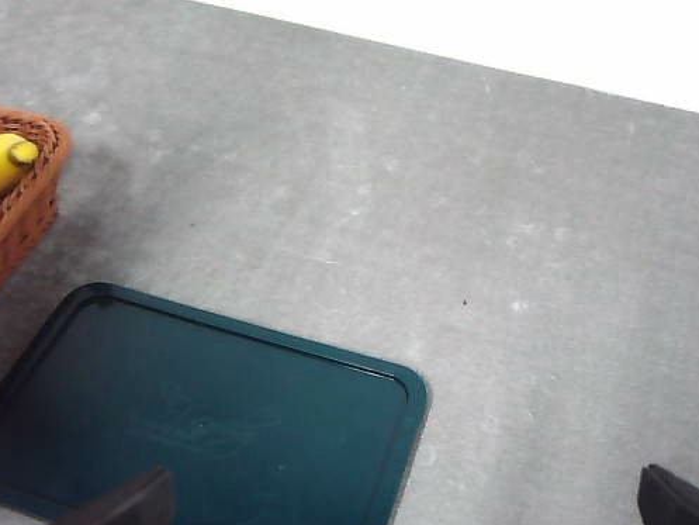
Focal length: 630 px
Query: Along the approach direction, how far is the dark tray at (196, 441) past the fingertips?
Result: around 24.7 centimetres
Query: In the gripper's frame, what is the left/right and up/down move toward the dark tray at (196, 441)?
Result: 13.3 centimetres to the left / 13.7 centimetres down
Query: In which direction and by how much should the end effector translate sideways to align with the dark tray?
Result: 13.3 centimetres to the left
